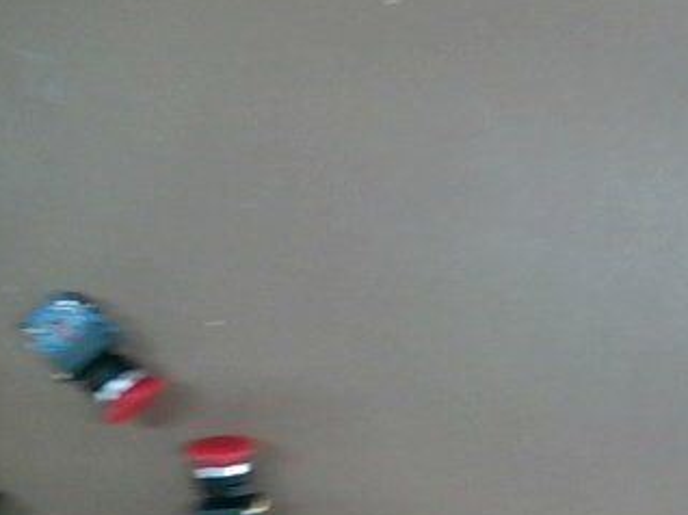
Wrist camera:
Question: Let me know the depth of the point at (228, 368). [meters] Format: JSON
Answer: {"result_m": 0.530}

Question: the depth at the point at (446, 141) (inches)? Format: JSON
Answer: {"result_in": 20.9}

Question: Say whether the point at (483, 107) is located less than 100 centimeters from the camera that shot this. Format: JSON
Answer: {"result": true}

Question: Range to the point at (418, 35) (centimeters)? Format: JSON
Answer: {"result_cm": 53.2}

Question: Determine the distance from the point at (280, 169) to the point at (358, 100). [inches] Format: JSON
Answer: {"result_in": 2.5}

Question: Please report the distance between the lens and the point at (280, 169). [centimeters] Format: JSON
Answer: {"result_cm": 53.2}

